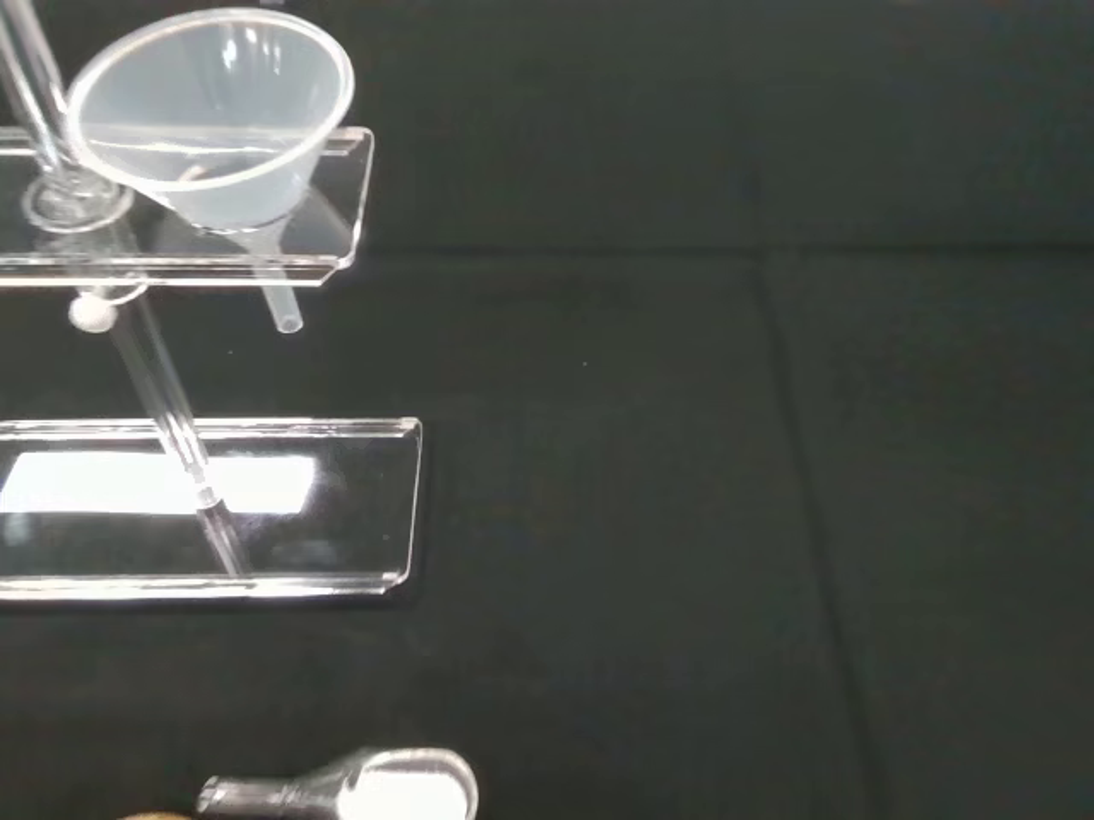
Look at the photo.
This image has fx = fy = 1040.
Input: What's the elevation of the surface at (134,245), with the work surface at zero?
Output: Its height is 18.3 centimetres.
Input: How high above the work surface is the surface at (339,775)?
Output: It's 1.7 centimetres up.
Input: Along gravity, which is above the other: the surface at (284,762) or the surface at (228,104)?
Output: It's the surface at (228,104).
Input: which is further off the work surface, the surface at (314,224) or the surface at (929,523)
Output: It's the surface at (314,224).
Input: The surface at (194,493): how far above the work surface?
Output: Its height is 1.9 centimetres.
